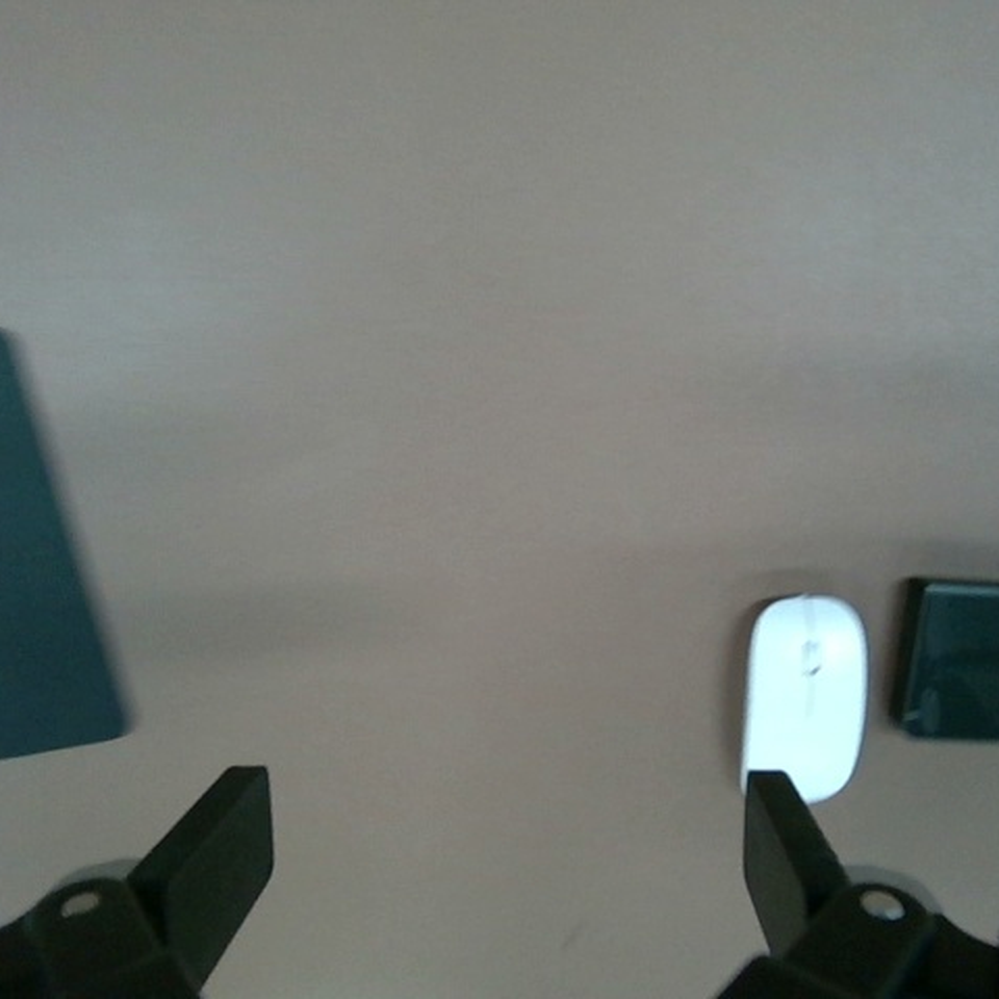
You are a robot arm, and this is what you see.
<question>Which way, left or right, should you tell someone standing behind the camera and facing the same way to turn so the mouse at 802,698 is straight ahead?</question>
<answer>right</answer>
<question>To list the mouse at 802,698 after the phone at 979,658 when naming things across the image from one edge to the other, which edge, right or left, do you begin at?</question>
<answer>right</answer>
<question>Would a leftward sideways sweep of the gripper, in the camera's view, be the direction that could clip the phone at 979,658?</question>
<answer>no</answer>
